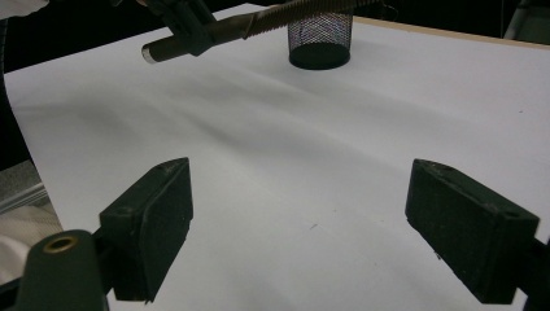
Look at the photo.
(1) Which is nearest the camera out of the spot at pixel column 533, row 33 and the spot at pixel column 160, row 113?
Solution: the spot at pixel column 160, row 113
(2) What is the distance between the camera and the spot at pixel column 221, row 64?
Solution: Approximately 39.9cm.
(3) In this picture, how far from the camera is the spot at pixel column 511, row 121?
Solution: The spot at pixel column 511, row 121 sits about 24.4cm away.
